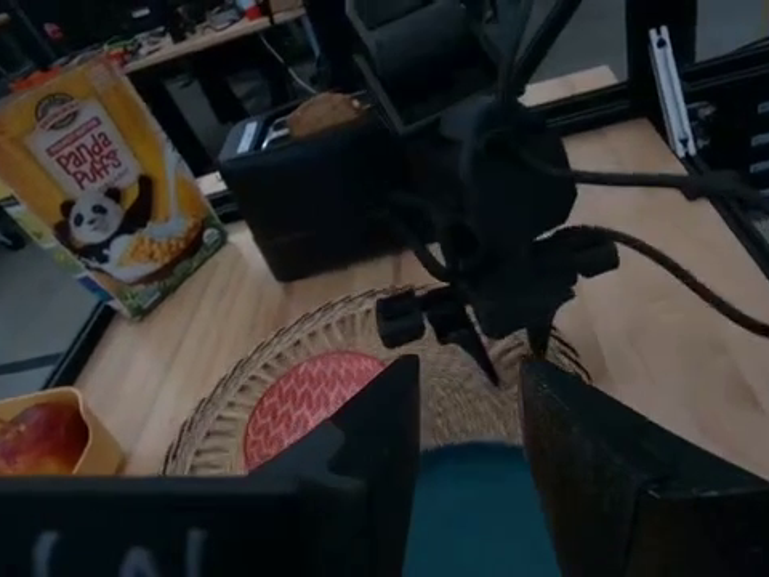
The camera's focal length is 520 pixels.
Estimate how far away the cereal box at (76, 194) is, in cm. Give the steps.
Actual size: about 19.1 cm
Edges: (33, 238), (153, 118)
Size in the image = sqrt((153 - 33)^2 + (238 - 118)^2) = 170 px
Depth = focal length * actual size / size in the image = 520 * 19.1 / 170 = 58.4 cm
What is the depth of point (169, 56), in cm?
258.2
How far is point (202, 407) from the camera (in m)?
0.499
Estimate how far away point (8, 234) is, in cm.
323.4
